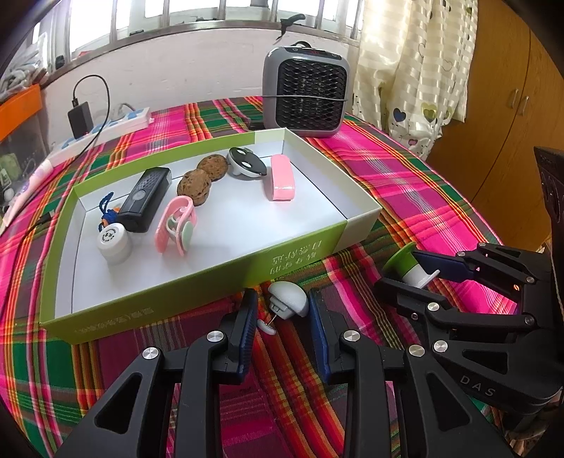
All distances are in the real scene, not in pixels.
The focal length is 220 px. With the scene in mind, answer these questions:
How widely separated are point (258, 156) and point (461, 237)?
0.255 meters

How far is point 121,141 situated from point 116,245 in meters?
0.273

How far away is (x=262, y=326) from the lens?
11.7cm

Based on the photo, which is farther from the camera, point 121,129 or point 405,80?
point 405,80

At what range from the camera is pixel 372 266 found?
6.04 inches

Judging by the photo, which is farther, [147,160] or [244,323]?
[147,160]

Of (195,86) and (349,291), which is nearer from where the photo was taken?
(349,291)

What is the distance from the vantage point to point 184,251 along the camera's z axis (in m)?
0.140

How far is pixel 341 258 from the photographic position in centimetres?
15.4

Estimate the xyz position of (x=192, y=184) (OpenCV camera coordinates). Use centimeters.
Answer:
(-6.9, -4.3, 15.5)

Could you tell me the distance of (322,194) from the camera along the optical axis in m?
0.200

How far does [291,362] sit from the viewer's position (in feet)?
0.349

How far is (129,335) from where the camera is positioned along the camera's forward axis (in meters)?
0.100

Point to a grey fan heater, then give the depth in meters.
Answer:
(305, 93), 0.229 meters

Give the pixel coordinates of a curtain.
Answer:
(416, 70)

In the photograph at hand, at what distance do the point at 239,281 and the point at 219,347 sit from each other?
0.048 meters

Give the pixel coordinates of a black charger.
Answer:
(81, 119)

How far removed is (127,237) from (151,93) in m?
0.485

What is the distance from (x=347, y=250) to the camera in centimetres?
15.9

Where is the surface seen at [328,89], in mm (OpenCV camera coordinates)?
(60, -194, 228)

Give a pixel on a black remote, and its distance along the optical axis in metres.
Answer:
[146, 199], 0.144 metres
